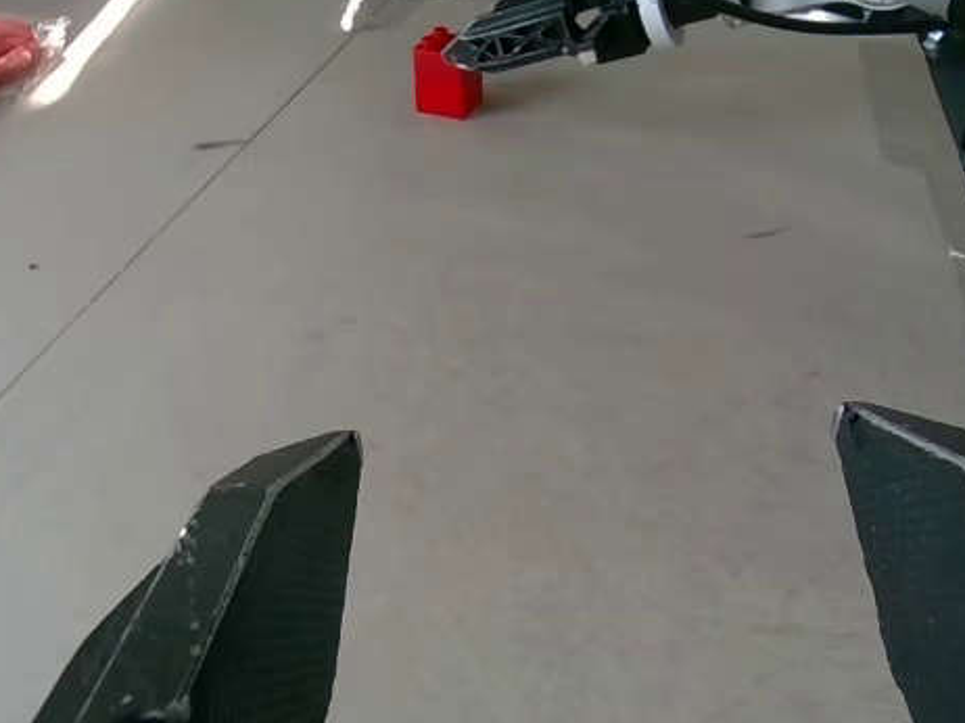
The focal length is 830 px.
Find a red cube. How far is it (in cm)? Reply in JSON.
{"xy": [448, 90], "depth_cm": 46.1}
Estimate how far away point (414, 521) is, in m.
0.26
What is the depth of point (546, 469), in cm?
27.5
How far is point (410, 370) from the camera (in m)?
0.31
